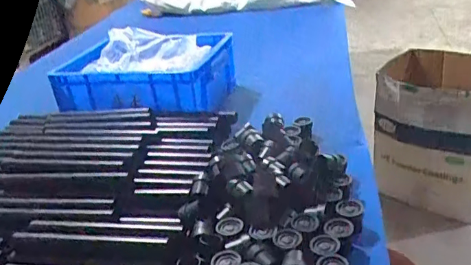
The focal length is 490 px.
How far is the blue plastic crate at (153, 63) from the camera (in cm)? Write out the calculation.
Opposite edges: (48, 73), (234, 74)
Real size ≈ 39.3 cm
Apparent size = sqrt((234 - 48)^2 + (74 - 73)^2) = 186 px
Distance from the camera = focal length * real size / apparent size = 490 * 39.3 / 186 = 103.5 cm
